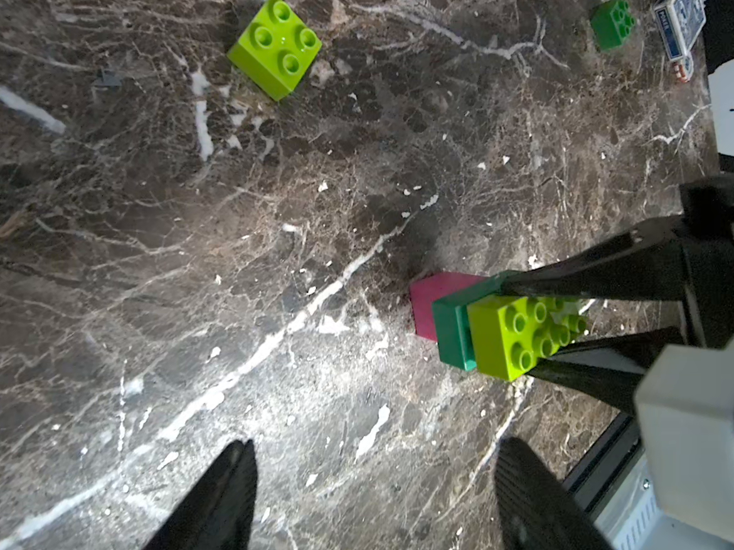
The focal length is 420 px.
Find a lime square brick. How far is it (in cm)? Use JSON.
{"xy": [276, 47], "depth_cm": 19.8}
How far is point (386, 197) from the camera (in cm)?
25.6
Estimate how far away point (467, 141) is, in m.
0.30
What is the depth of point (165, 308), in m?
0.18
